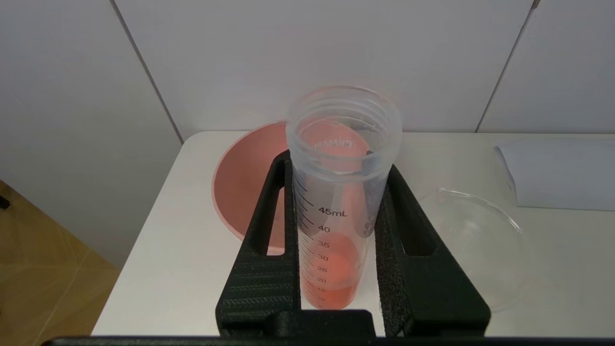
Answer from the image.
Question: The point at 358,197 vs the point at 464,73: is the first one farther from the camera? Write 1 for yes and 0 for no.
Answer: 0

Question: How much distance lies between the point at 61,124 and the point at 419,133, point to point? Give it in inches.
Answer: 19.6 inches

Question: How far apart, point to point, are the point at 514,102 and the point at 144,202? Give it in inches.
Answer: 24.3 inches

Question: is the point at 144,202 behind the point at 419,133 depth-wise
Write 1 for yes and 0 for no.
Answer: 1

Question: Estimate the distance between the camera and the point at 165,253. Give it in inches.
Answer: 12.6 inches

